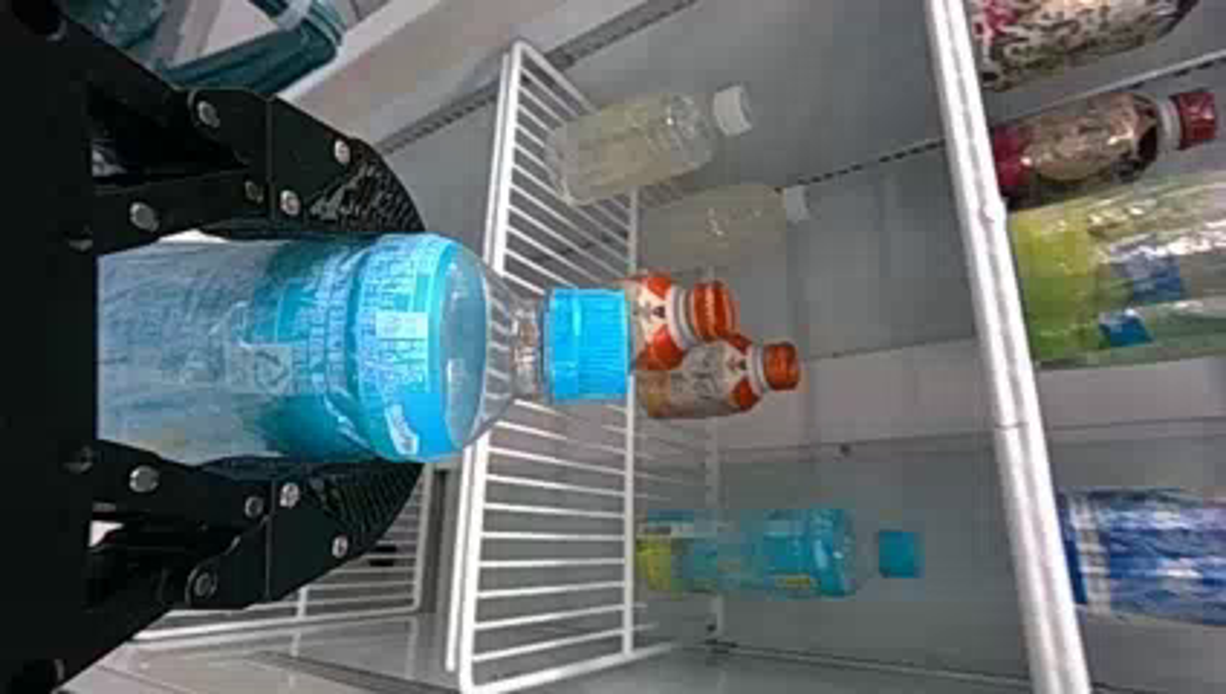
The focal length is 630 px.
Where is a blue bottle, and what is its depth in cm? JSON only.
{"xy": [313, 351], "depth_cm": 15.0}
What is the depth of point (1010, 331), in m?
0.244
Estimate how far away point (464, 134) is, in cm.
60.2
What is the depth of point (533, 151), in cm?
51.4
